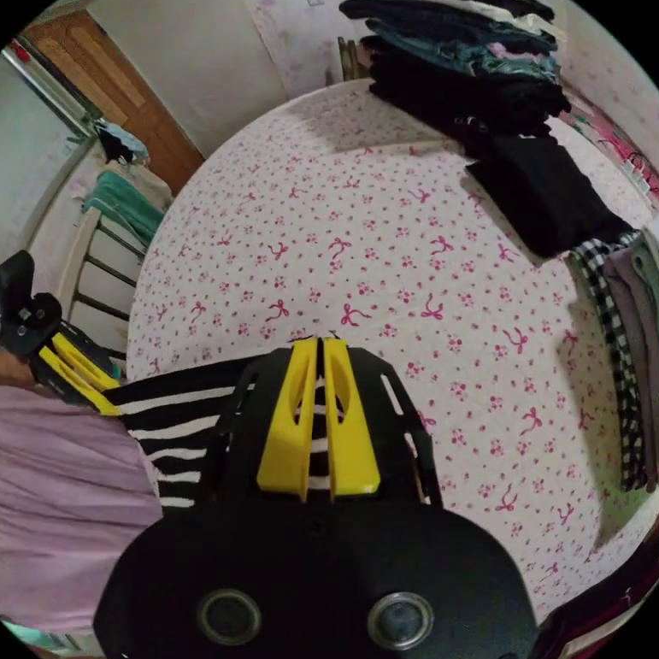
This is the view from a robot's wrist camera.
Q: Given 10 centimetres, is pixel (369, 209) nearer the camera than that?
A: no
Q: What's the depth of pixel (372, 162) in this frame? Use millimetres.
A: approximately 310 millimetres
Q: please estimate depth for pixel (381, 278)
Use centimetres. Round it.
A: approximately 25 centimetres
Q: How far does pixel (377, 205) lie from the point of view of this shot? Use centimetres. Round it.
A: approximately 28 centimetres
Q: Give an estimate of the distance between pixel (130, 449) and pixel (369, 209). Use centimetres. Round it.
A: approximately 47 centimetres
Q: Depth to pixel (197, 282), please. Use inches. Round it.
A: approximately 12 inches
